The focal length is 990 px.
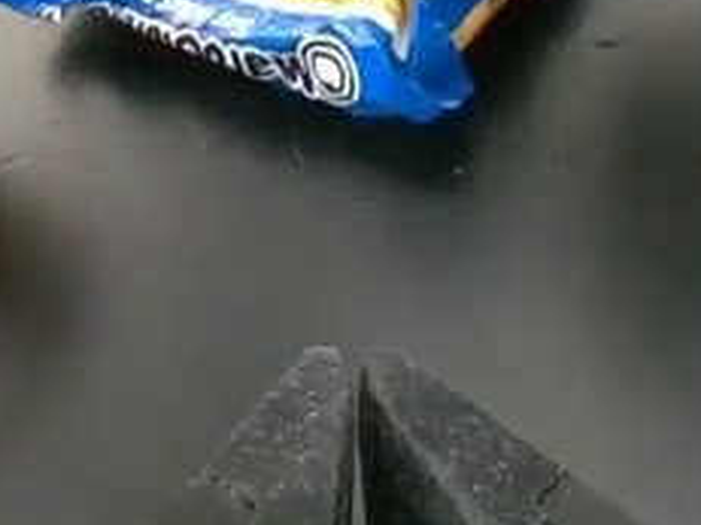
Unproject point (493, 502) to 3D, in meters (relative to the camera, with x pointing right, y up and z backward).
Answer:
(0.010, -0.017, -0.071)

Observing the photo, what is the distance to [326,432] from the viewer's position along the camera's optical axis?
83 mm

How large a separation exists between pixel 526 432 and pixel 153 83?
0.120m

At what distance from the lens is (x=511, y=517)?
69 millimetres

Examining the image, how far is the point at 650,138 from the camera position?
192mm

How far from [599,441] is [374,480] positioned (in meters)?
0.085

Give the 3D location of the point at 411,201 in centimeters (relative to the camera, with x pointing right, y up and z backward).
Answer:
(1.2, 1.2, -19.7)

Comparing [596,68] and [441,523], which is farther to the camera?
[596,68]

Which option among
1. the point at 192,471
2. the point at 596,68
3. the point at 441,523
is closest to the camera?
the point at 441,523

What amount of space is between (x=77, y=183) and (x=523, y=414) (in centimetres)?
11.2

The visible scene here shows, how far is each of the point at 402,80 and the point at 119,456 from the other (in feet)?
0.288

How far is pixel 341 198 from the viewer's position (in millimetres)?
201

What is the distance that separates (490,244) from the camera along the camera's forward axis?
0.188 metres

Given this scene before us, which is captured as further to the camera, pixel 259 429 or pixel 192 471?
pixel 192 471

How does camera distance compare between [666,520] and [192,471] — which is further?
[192,471]

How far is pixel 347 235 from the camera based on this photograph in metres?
0.197

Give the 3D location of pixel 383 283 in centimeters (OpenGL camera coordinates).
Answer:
(0.6, -0.4, -19.0)

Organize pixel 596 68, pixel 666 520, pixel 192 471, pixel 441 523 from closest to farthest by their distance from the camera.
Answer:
pixel 441 523, pixel 666 520, pixel 192 471, pixel 596 68

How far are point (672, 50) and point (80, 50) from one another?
0.452ft

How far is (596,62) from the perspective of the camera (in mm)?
203

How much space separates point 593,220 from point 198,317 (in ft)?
0.255

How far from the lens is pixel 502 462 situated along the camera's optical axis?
78 mm

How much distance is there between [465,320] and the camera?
0.599 feet
